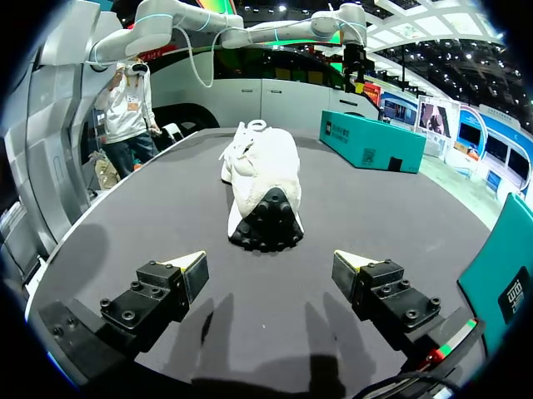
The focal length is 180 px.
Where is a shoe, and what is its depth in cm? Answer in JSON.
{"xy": [262, 179], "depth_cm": 16.1}
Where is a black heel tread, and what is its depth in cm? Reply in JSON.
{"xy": [266, 224], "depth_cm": 17.1}
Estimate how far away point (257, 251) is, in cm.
19.2
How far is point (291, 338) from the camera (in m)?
0.104
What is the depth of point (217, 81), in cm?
220.4
